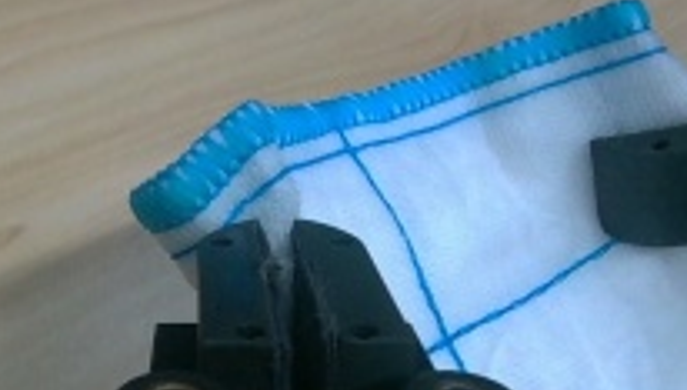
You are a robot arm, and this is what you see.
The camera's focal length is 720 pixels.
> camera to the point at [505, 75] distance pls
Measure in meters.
0.145
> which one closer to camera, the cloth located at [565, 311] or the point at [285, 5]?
cloth located at [565, 311]
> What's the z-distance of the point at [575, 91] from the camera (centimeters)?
14.4
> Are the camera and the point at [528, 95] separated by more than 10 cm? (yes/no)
yes
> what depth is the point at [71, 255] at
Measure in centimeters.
17.6
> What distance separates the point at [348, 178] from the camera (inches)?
4.8
